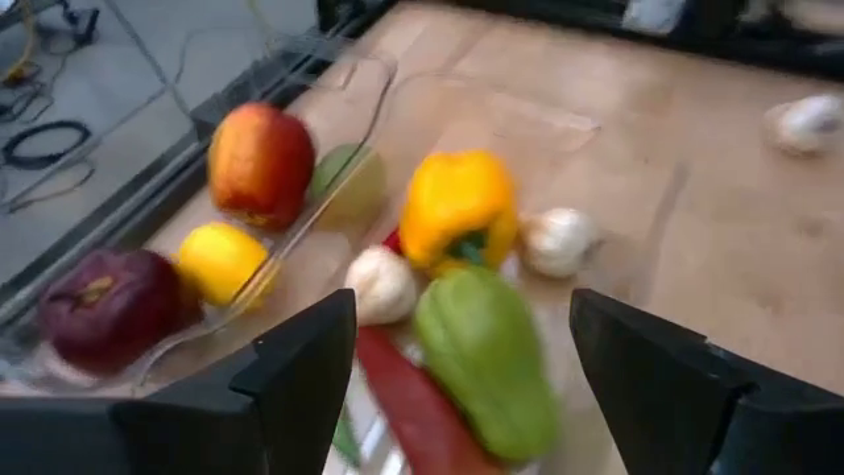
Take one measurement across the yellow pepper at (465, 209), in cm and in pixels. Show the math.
True size ≈ 7.3 cm
Opposite edges: (400, 217), (515, 204)
Size in pixels = √((515 - 400)² + (217 - 204)²) = 116 px
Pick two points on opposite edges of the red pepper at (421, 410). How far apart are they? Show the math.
True size ≈ 3.2 cm
Opposite edges: (392, 433), (443, 393)
Size in pixels = √((443 - 392)² + (433 - 393)²) = 65 px
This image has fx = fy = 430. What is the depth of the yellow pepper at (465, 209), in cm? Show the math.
Distance from the camera = focal length × true size / size in pixels = 430 × 7.3 / 116 = 27.1 cm
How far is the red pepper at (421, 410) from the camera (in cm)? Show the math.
Distance from the camera = focal length × true size / size in pixels = 430 × 3.2 / 65 = 21.2 cm
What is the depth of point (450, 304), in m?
0.221
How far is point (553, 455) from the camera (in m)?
0.236
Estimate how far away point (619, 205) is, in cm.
34.3
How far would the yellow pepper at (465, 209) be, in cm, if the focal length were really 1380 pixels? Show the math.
Distance from the camera = focal length × true size / size in pixels = 1380 × 7.3 / 116 = 86.8 cm
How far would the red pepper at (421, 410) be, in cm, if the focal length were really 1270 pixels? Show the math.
Distance from the camera = focal length × true size / size in pixels = 1270 × 3.2 / 65 = 62.5 cm
